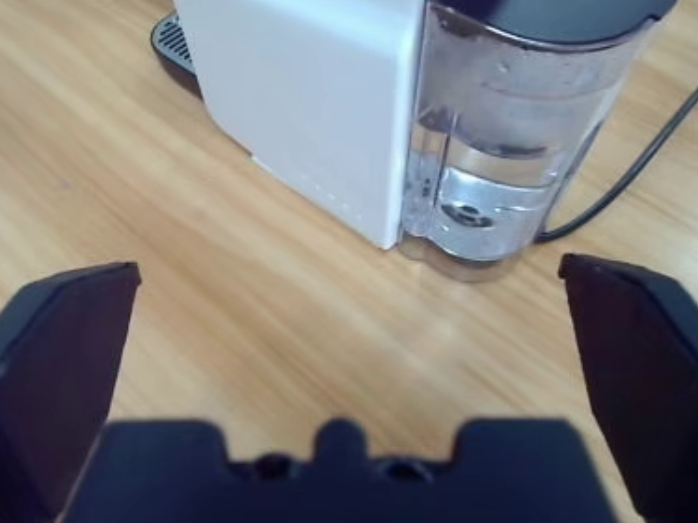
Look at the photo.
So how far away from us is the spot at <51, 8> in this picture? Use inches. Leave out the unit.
19.4
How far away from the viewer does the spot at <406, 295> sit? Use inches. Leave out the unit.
13.1
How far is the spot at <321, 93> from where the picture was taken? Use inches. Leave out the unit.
11.2
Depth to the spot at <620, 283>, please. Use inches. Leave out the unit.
3.8
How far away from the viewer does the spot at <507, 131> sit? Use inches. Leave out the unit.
9.2
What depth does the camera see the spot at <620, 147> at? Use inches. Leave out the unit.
15.5
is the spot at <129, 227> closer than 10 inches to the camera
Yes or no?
No.
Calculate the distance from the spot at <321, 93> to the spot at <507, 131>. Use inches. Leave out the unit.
3.9
